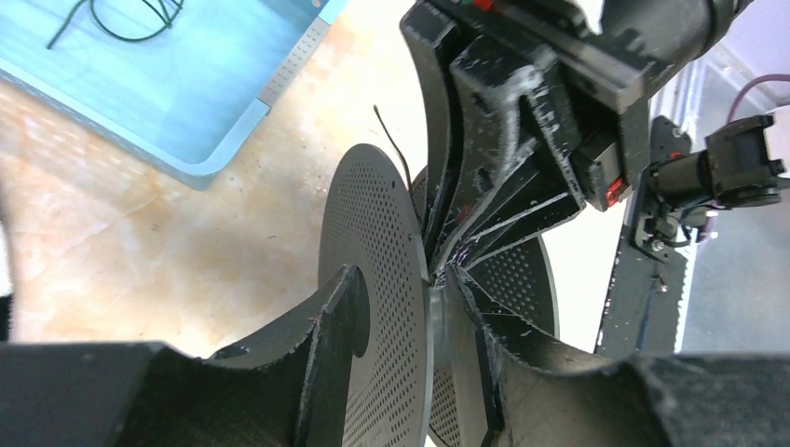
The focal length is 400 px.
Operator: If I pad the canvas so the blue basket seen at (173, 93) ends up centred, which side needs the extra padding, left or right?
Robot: left
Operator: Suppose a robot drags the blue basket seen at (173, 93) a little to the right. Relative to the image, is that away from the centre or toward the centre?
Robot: toward the centre
